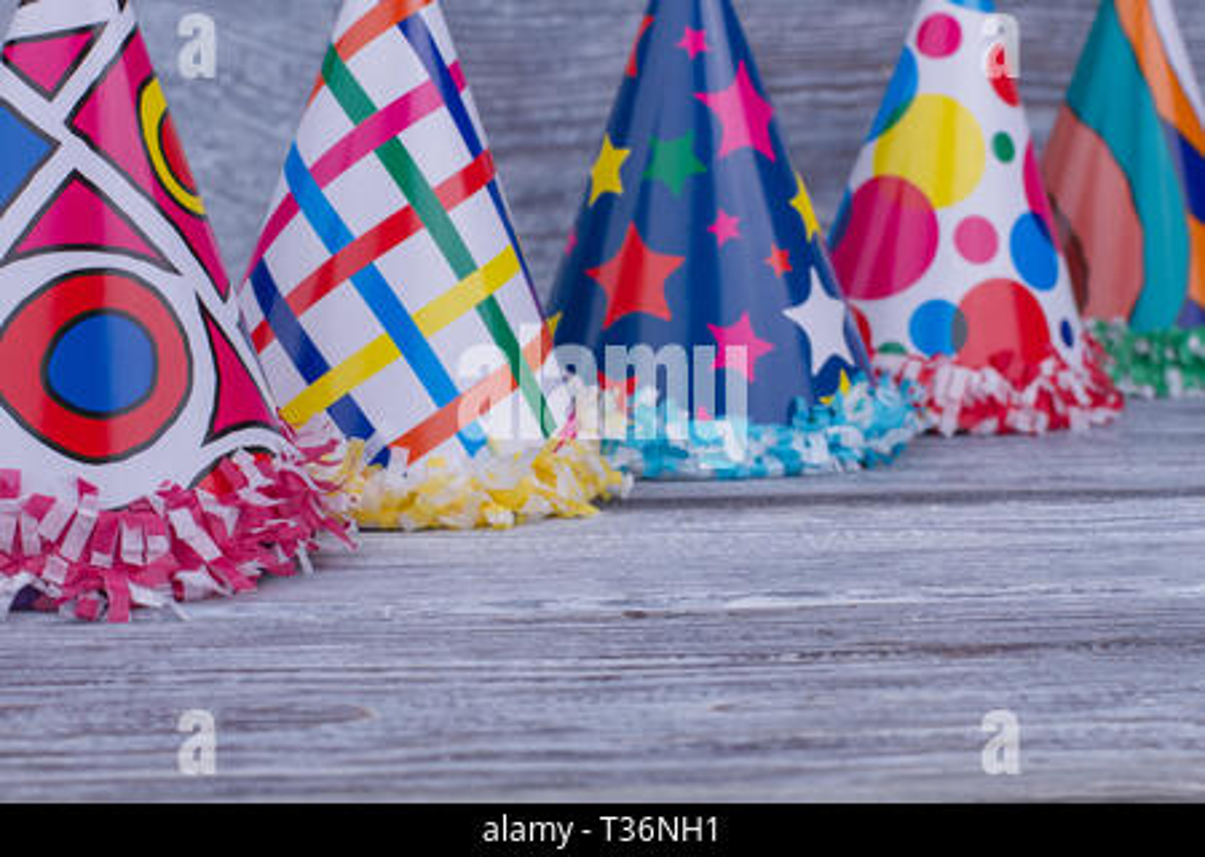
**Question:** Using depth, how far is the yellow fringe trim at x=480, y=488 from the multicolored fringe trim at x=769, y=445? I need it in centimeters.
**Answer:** around 12.9 cm

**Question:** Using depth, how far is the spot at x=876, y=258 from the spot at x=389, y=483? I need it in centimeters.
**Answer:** around 28.4 cm

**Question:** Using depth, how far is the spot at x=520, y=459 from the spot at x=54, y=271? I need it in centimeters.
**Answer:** around 16.2 cm

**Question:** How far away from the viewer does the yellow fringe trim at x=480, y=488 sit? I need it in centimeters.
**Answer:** around 67.6 cm

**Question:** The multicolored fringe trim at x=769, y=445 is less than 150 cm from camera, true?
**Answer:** yes

